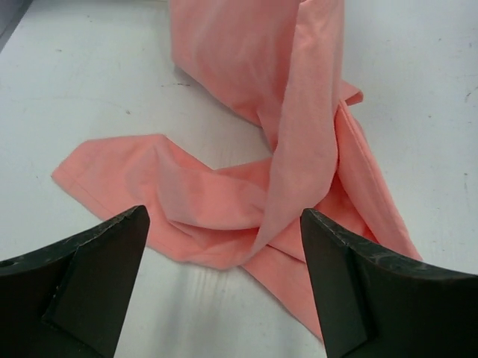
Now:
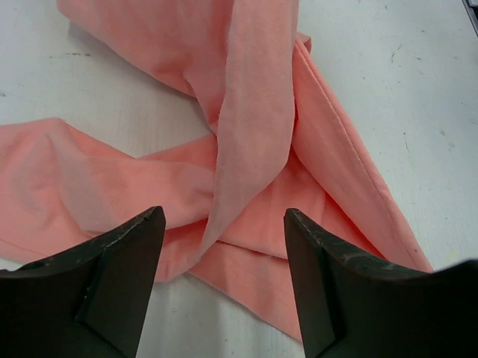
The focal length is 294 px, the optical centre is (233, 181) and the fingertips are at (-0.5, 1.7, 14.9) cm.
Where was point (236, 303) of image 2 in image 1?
[273, 297]
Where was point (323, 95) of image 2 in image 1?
[356, 144]
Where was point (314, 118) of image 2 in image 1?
[351, 161]
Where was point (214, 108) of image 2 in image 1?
[275, 140]
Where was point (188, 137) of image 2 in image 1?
[254, 157]
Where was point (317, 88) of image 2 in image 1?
[352, 138]
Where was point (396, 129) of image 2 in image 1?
[457, 169]
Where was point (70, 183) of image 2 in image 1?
[164, 183]
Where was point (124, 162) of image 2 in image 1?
[203, 174]
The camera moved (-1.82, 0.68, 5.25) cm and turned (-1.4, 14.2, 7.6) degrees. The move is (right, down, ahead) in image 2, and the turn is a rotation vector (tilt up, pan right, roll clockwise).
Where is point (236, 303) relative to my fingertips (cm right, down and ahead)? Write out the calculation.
Same point in image 1: (273, 297)
Lens distortion: small
Without the rotation = (273, 297) rotated by (1.4, -14.2, -7.6) degrees = (214, 286)
Disparity in x = 214 - 236 = -22 px
Pixels from centre = 214 - 233 = -19 px
Depth = (focal length * move right - pixels from centre * move ahead) / disparity = (294 * (-1.82) - (-19) * 5.25) / (-22) = (-535.08 - (-99.75)) / (-22) = -435.33 / (-22) = 19.8 cm
Right of the camera = (x - centre x) * depth / focal length = (236 - 233) * 19.8 / 294 = 0.2 cm
Down from the camera = (y - centre y) * depth / focal length = (303 - 181) * 19.8 / 294 = 8.2 cm
From the fingertips = (right, down, depth) - fingertips = (0.2, 8.2, 19.8) - (-0.5, 1.7, 14.9) = (0.7, 6.5, 4.9) cm
Would the fingertips close on that exact spot? no
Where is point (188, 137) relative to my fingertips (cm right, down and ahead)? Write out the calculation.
Same point in image 1: (254, 157)
Lens distortion: small
Without the rotation = (254, 157) rotated by (1.4, -14.2, -7.6) degrees = (177, 152)
Disparity in y = 152 - 137 = 15 px
Pixels from centre = 152 - 181 = -29 px
Depth = (focal length * move down - pixels from centre * move ahead) / disparity = (294 * 0.68 - (-29) * 5.25) / 15 = (199.92 - (-152.25)) / 15 = 352.17 / 15 = 23.5 cm
Right of the camera = (x - centre x) * depth / focal length = (188 - 233) * 23.5 / 294 = -3.6 cm
Down from the camera = (y - centre y) * depth / focal length = (137 - 181) * 23.5 / 294 = -3.5 cm
From the fingertips = (right, down, depth) - fingertips = (-3.6, -3.5, 23.5) - (-0.5, 1.7, 14.9) = (-3.1, -5.2, 8.6) cm
Would the fingertips close on that exact spot? no
